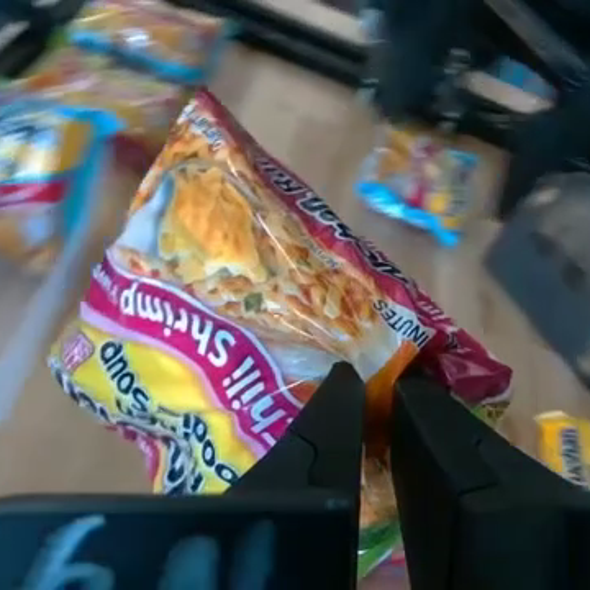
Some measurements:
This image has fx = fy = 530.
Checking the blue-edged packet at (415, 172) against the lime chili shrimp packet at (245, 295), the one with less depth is the lime chili shrimp packet.
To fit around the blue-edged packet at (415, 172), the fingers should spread 11.1 cm.
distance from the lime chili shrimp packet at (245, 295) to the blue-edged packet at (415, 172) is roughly 42.7 cm
